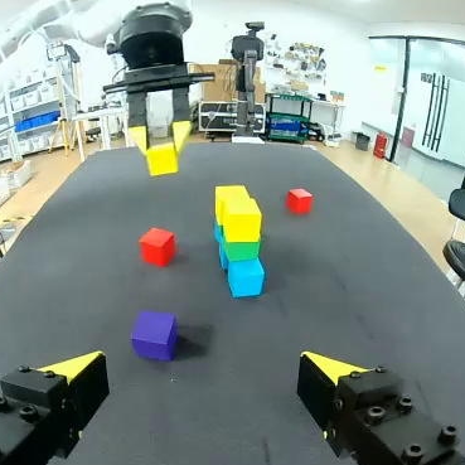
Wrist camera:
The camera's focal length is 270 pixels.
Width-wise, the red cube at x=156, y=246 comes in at 40 millimetres.
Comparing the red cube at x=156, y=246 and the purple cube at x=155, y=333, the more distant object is the red cube.
